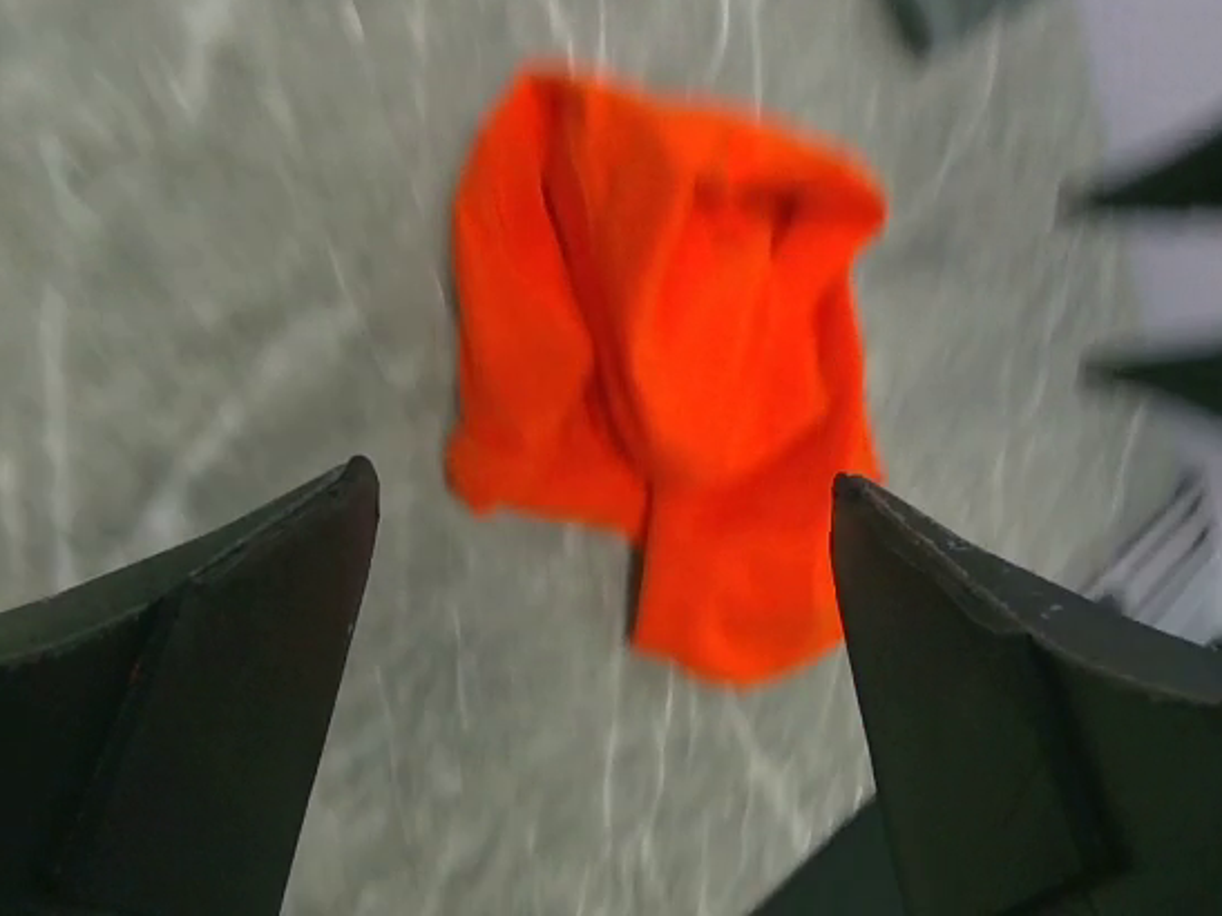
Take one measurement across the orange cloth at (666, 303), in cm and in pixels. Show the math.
True size ≈ 21.8 cm
Opposite edges: (657, 655), (672, 101)
Size in pixels = √((672 - 657)² + (655 - 101)²) = 554 px
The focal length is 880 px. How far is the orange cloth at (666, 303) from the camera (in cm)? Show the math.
Distance from the camera = focal length · true size / size in pixels = 880 · 21.8 / 554 = 34.6 cm
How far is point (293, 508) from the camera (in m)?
0.12
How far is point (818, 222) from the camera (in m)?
0.36
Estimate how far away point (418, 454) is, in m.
0.32
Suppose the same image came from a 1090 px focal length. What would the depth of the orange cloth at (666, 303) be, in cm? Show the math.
Distance from the camera = focal length · true size / size in pixels = 1090 · 21.8 / 554 = 42.9 cm
